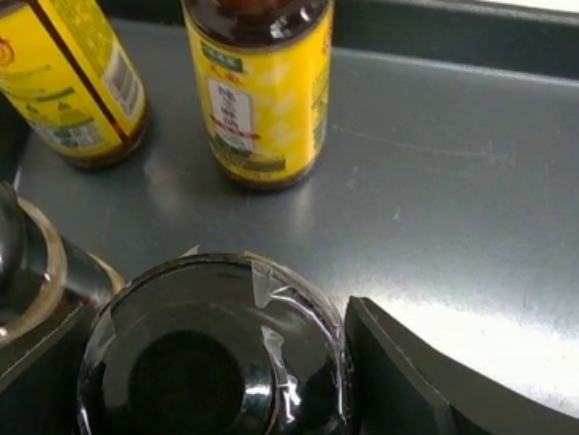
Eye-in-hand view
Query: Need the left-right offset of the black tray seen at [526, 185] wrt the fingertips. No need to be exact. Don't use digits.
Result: right eleven centimetres
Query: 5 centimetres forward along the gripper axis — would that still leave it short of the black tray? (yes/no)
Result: yes
